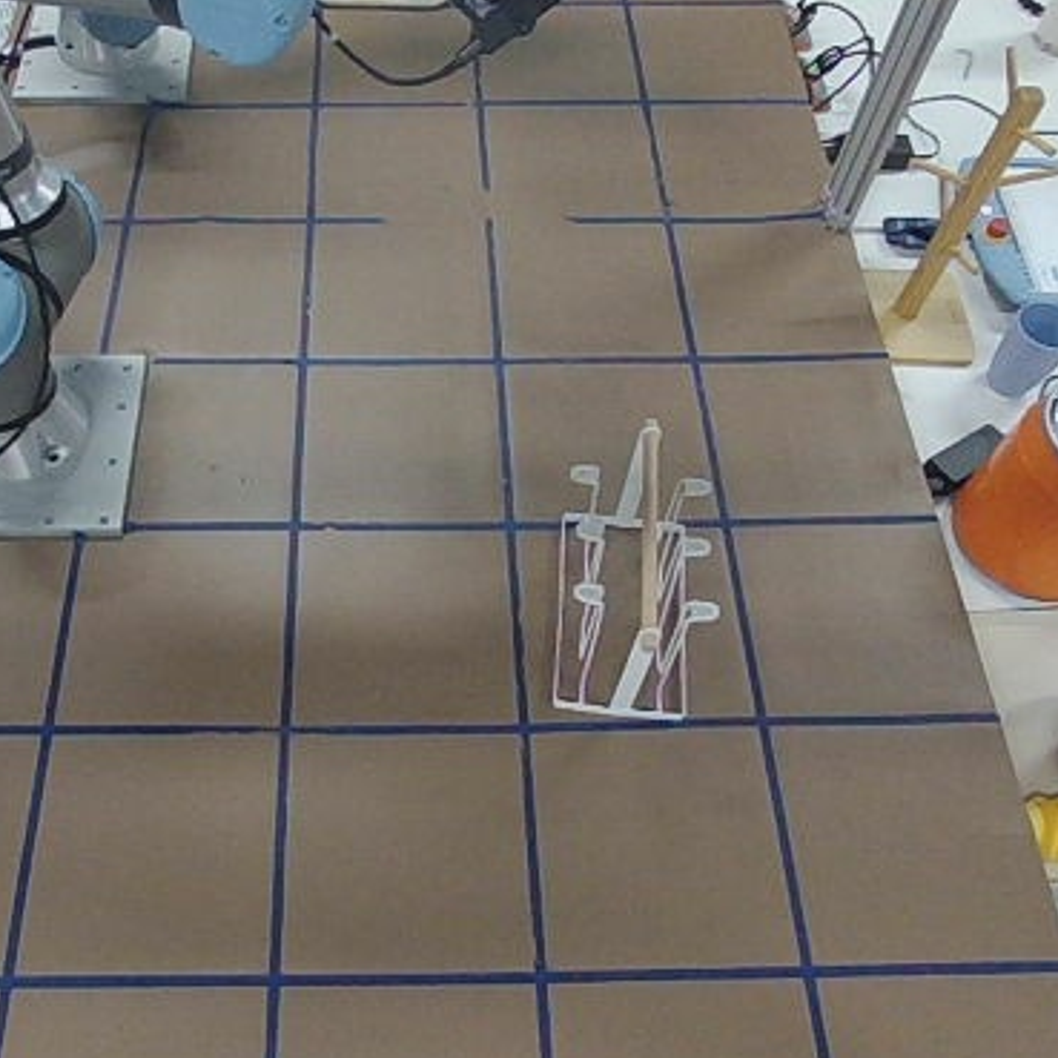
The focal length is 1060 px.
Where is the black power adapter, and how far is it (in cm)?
(944, 471), 125.5 cm
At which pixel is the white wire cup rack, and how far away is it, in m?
(617, 572), 1.145 m
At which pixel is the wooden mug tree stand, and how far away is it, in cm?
(930, 319), 140.7 cm
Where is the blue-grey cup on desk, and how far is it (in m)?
(1042, 336), 1.308 m
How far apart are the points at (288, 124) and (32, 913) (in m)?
1.112
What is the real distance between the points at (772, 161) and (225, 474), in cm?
88.7
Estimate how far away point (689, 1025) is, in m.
0.924
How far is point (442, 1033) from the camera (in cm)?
92.1
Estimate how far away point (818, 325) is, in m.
1.316
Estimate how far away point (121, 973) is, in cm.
95.1
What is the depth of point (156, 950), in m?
0.957
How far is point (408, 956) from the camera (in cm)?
95.6
